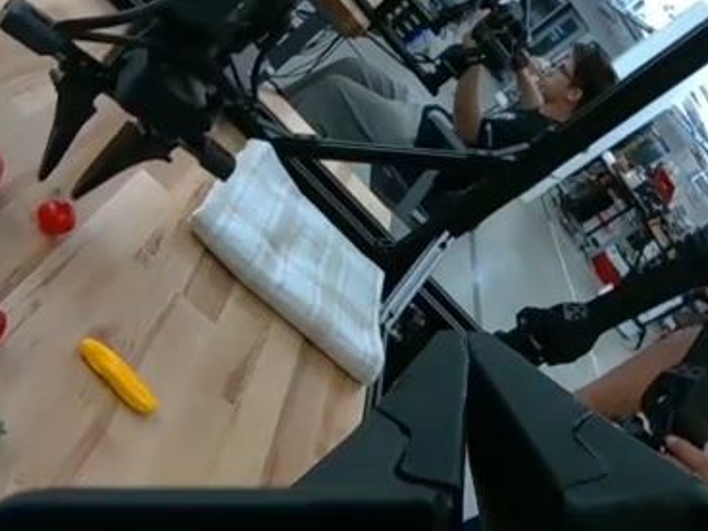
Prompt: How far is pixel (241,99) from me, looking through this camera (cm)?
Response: 74 cm

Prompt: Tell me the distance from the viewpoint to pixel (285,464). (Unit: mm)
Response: 519 mm

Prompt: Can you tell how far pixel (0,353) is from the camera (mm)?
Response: 400 mm

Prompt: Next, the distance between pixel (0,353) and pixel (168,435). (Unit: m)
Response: 0.12 m

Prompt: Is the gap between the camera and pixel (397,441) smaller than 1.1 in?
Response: no

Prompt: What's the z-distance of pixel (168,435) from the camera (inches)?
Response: 18 in

